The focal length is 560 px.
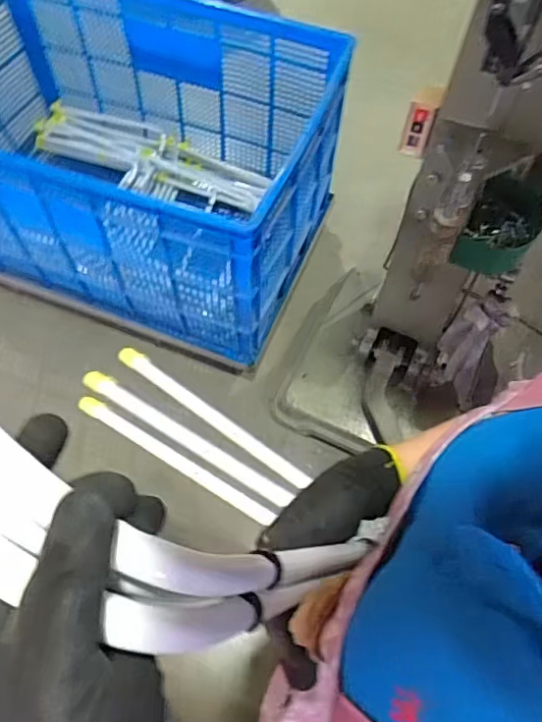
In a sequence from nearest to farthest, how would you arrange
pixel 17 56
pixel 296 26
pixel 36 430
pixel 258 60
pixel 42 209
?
pixel 36 430, pixel 42 209, pixel 296 26, pixel 258 60, pixel 17 56

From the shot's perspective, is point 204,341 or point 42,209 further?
point 204,341

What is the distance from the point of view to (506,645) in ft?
0.694

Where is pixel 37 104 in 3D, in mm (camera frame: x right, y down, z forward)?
(-851, -935, 2039)

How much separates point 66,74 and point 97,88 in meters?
0.124

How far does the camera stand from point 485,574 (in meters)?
0.240

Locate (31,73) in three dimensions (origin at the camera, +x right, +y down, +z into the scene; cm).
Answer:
(-84.8, -102.0, 198.2)

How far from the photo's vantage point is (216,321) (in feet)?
5.146

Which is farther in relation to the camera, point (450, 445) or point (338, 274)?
point (338, 274)

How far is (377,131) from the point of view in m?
2.008

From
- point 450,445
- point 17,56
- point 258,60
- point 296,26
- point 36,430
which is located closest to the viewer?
point 36,430

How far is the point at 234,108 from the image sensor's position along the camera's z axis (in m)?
1.883

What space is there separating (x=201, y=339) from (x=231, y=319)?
147 mm

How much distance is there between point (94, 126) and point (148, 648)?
2.167 meters

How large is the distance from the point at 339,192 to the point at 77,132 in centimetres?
98.0

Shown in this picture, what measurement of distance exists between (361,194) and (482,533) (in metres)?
1.840

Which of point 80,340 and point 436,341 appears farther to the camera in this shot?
point 80,340

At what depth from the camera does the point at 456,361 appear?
4.416ft

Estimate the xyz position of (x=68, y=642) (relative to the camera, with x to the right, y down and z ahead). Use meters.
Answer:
(-0.061, 0.085, 0.168)

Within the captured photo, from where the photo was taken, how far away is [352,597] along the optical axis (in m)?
0.288

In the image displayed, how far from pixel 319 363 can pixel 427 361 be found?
1.024ft

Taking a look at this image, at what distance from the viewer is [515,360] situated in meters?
1.787

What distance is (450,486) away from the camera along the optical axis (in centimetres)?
28.3
